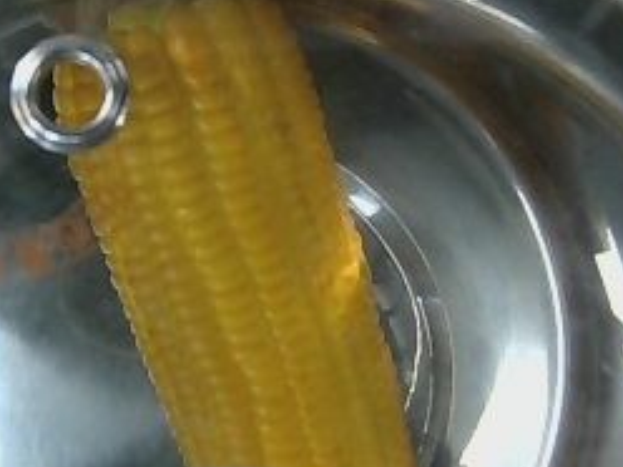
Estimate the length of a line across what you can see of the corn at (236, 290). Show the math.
True size ~ 4.9 cm
Edges: (128, 323), (361, 254)
Size in the image = sqrt((361 - 128)**2 + (323 - 254)**2) = 243 px
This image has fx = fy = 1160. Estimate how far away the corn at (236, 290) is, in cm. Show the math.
Distance from the camera = focal length * true size / size in the image = 1160 * 4.9 / 243 = 23.4 cm
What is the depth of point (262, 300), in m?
0.22
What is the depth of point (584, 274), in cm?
24.8
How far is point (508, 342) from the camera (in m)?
0.27
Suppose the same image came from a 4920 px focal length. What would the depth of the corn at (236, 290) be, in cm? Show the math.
Distance from the camera = focal length * true size / size in the image = 4920 * 4.9 / 243 = 99.2 cm
